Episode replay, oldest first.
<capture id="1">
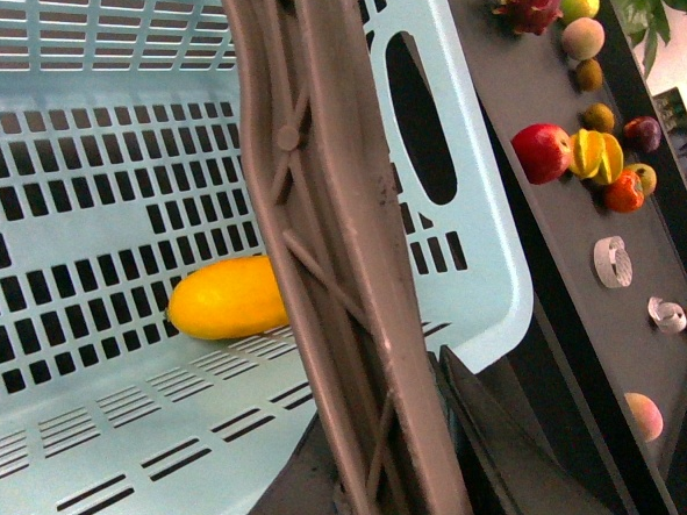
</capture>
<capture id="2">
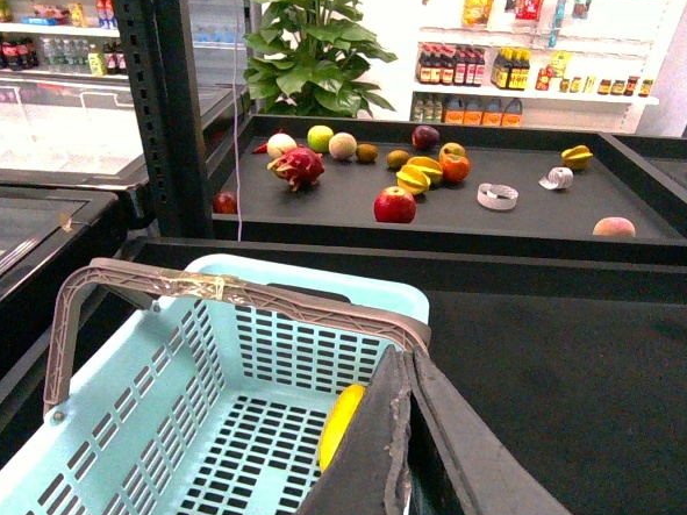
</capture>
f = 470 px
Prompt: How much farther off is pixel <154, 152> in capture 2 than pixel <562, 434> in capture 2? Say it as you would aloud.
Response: Eighteen centimetres

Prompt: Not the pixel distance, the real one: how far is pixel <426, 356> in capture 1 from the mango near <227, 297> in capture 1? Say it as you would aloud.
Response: Twenty-four centimetres

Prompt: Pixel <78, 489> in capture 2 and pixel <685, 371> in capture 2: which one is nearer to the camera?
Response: Pixel <78, 489> in capture 2

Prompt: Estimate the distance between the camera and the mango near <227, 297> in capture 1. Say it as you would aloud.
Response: Twenty-nine centimetres

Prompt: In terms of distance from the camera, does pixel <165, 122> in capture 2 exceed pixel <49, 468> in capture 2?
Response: Yes

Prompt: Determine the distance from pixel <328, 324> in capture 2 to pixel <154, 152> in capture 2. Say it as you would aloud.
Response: Sixty-one centimetres

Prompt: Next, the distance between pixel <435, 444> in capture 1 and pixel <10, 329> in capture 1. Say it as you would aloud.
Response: Thirty-one centimetres

